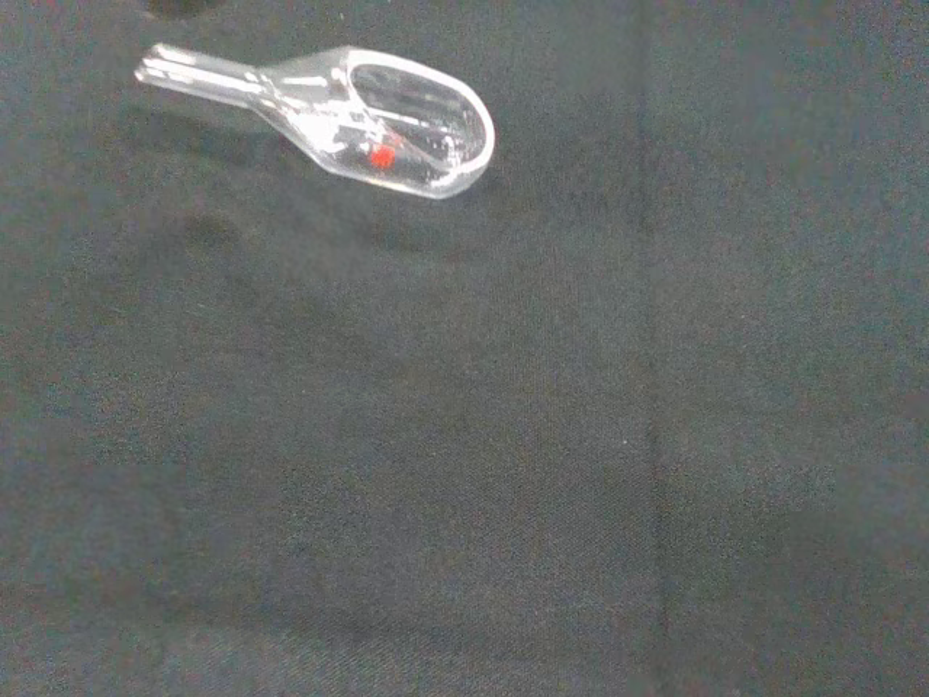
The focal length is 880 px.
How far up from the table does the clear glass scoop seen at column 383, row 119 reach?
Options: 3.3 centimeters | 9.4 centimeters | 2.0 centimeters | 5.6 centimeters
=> 2.0 centimeters
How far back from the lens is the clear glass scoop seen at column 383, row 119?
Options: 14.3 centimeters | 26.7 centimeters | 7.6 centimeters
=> 26.7 centimeters
